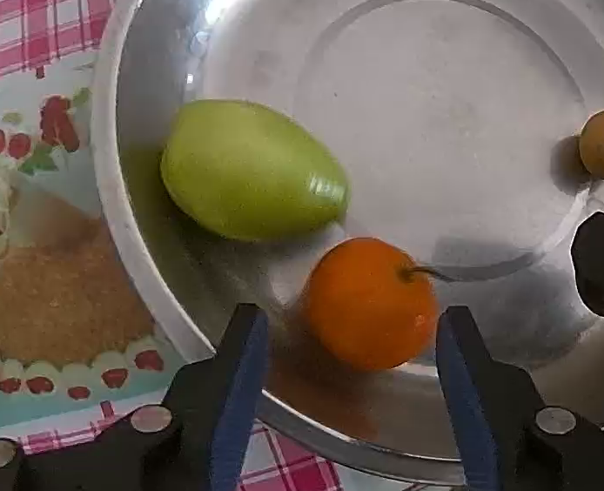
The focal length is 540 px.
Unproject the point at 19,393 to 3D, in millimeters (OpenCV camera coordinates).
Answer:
(-92, 50, 153)

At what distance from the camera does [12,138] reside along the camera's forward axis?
16.8 centimetres

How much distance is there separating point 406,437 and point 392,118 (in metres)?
0.106

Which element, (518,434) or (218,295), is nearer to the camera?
(518,434)

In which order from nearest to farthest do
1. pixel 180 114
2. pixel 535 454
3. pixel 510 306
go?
pixel 535 454, pixel 180 114, pixel 510 306

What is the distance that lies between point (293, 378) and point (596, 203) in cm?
12.8

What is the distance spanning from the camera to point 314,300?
14.2 centimetres

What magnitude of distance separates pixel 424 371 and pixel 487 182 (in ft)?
0.226

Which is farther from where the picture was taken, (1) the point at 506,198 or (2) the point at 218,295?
(1) the point at 506,198

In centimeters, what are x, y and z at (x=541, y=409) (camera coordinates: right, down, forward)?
(3.8, 2.8, 7.9)

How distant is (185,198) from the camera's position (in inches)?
5.50

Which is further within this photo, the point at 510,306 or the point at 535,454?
the point at 510,306

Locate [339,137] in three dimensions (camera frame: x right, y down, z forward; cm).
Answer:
(1.3, -3.6, 17.7)

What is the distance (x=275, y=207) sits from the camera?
0.140 m

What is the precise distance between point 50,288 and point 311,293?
86mm

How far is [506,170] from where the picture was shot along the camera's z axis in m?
0.179

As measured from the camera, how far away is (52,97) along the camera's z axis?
0.172m

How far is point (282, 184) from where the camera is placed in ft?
0.452

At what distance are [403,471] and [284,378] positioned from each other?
3.9 centimetres

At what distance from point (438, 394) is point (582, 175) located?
0.099 m

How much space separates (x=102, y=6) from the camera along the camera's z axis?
18.1 cm

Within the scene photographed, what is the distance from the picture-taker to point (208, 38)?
0.174 metres

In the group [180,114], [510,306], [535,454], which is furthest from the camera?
[510,306]
